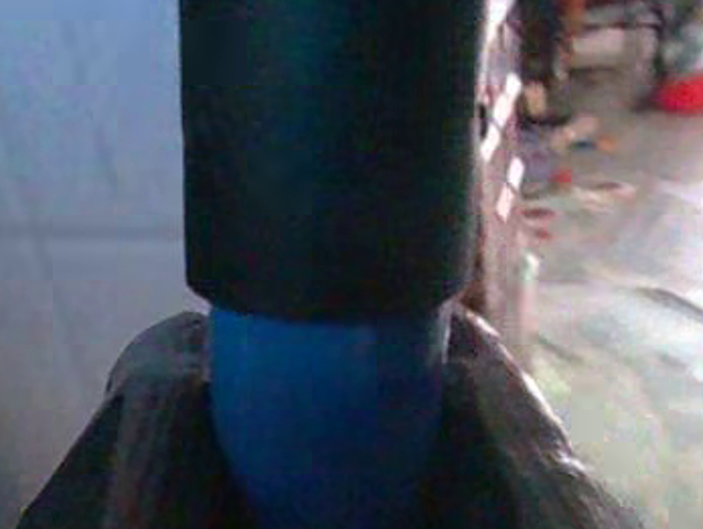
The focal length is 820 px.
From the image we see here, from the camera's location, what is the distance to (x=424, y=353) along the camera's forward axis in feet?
0.209

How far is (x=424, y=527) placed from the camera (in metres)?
0.076

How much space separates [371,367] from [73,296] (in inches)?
14.28

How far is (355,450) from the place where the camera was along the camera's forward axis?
0.067 m

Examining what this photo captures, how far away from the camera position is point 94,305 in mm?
396

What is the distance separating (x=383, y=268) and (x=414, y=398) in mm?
12

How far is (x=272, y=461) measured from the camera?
0.065 meters

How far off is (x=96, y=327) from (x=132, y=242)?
0.209 feet

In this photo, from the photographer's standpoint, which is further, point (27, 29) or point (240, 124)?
point (27, 29)

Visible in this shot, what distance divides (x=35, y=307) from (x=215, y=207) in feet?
1.263

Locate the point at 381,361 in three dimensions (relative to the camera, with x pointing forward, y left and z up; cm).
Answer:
(6.2, -0.2, -0.7)

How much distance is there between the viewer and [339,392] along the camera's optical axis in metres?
0.063

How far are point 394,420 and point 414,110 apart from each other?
0.94 inches

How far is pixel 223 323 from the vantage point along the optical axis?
0.208 feet

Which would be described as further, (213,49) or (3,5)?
(3,5)

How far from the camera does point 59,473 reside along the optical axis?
7.4 centimetres

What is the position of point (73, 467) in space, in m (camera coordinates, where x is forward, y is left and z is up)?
(0.066, 0.023, -0.017)

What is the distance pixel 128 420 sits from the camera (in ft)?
0.211

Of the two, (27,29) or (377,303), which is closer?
(377,303)

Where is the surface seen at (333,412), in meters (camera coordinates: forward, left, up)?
(0.064, 0.002, -0.012)
